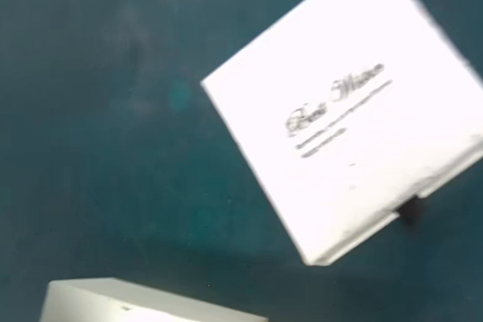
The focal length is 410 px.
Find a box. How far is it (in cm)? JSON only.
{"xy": [357, 109], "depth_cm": 14.6}
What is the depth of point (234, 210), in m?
0.189
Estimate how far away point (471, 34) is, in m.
0.178
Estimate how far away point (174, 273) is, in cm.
19.1
